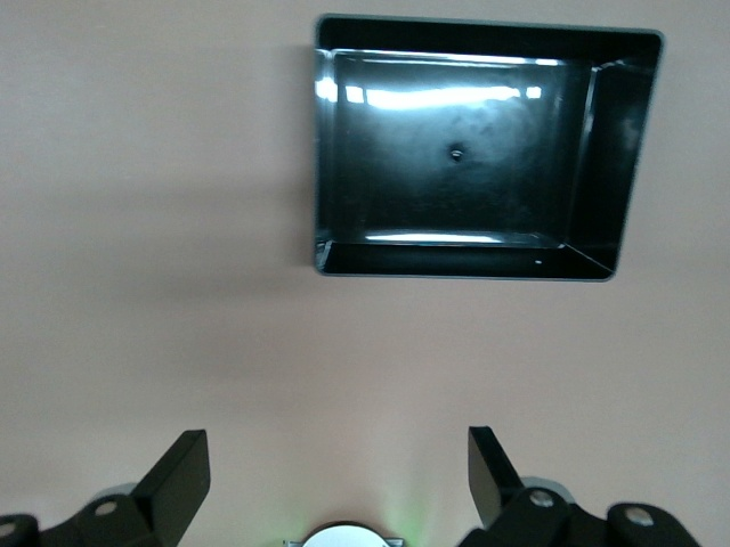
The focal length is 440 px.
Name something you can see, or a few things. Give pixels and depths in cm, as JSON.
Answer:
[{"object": "black box", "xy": [616, 147], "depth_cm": 47.1}]

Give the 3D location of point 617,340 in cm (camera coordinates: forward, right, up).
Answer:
(60.4, 34.4, -9.0)

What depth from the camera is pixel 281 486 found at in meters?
0.663

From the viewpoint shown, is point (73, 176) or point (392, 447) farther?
point (392, 447)

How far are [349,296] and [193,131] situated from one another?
0.889ft

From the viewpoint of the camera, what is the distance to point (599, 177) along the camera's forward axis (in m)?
0.500

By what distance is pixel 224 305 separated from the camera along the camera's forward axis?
572 millimetres

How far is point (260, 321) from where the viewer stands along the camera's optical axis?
0.580m

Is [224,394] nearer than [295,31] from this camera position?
No

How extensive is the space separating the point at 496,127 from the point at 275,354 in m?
0.402

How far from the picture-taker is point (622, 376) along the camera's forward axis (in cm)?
62.2

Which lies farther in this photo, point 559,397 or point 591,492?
point 591,492

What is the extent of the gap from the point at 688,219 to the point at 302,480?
641 millimetres

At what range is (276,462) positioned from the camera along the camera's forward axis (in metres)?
0.649

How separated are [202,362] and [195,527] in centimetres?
29.1

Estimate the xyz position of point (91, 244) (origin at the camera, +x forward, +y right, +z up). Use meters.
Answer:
(0.541, -0.341, 0.038)

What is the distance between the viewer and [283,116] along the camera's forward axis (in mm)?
503

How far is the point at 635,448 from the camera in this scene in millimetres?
660
